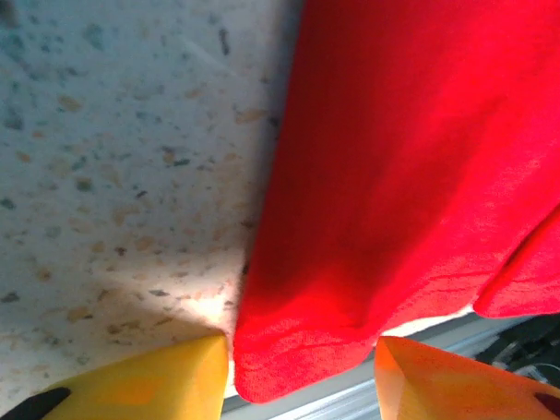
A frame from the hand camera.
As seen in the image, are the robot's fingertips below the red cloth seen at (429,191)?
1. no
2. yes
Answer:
2
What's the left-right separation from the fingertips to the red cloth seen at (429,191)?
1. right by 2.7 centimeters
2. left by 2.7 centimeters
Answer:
1
